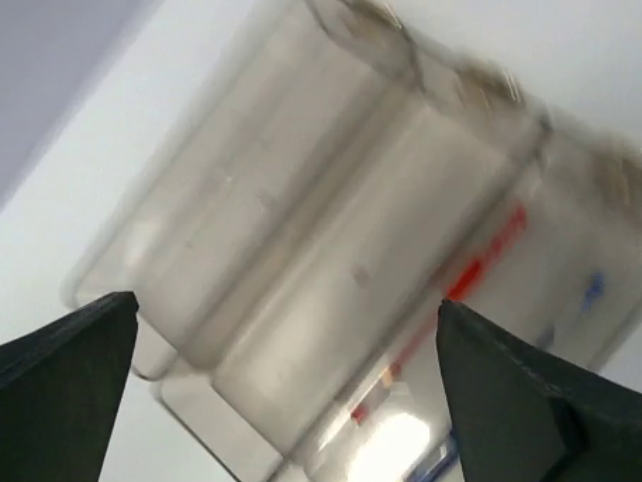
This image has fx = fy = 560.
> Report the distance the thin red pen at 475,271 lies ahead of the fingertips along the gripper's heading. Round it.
11 centimetres
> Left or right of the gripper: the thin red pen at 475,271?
right
